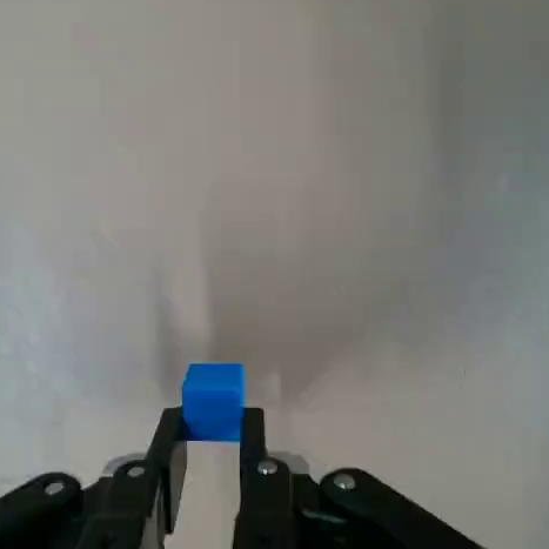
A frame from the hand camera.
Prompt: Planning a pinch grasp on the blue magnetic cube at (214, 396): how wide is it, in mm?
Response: about 19 mm

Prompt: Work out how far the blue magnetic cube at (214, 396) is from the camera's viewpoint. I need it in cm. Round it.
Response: about 14 cm

